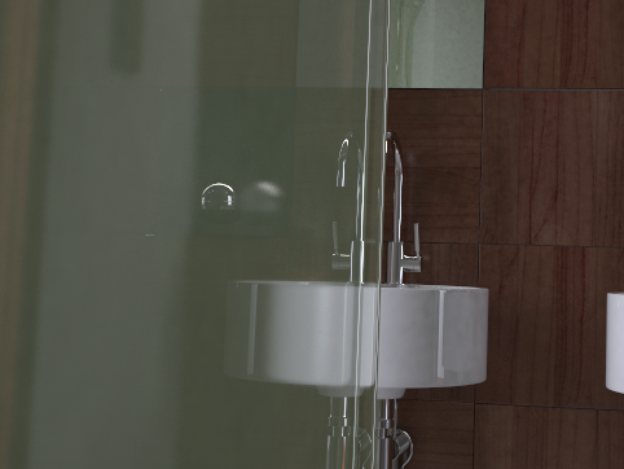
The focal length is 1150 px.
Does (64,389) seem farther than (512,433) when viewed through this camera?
No

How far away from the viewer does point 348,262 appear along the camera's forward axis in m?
0.76

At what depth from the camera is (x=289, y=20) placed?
0.61 meters

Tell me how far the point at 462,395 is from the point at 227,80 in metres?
1.87

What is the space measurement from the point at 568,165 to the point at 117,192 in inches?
76.6

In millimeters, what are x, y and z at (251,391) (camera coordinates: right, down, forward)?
(-29, 76, 576)

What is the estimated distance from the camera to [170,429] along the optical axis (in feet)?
1.57

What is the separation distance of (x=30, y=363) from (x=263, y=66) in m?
0.25

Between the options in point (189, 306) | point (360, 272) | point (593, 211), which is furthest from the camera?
point (593, 211)

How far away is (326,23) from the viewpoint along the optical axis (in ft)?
2.25

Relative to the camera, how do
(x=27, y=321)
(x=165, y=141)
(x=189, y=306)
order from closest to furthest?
(x=27, y=321) → (x=165, y=141) → (x=189, y=306)

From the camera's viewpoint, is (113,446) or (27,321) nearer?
(27,321)

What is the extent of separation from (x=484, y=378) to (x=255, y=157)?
5.22 feet

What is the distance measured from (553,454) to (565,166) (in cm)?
57

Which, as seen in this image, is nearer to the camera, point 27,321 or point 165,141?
point 27,321

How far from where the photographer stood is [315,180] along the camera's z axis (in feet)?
2.21

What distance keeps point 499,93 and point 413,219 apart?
1.02ft

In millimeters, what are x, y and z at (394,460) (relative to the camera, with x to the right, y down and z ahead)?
(167, 452, 2340)

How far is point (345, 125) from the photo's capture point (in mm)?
737

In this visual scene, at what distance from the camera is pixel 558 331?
2270mm

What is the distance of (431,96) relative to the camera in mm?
2353

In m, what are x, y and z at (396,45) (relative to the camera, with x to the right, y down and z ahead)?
(0.18, -0.39, 2.37)

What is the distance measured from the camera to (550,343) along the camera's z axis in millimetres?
2273
